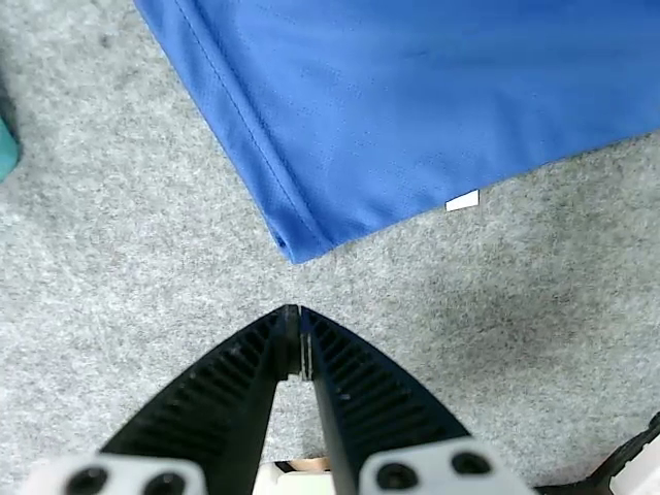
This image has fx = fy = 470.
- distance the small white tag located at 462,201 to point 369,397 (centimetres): 13.1
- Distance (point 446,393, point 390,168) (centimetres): 13.1
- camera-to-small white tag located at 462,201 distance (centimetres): 20.3
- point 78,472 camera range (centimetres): 7.1
